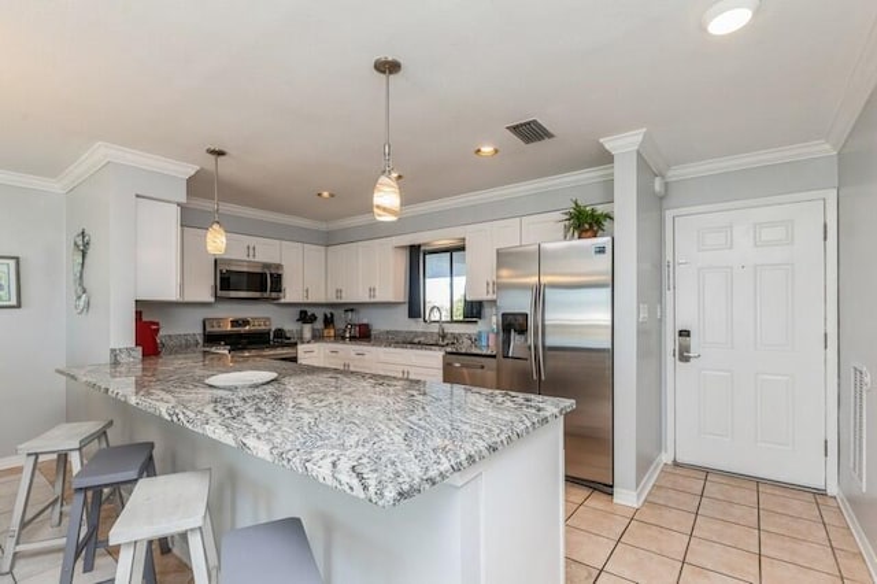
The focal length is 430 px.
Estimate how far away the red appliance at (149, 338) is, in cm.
331.2
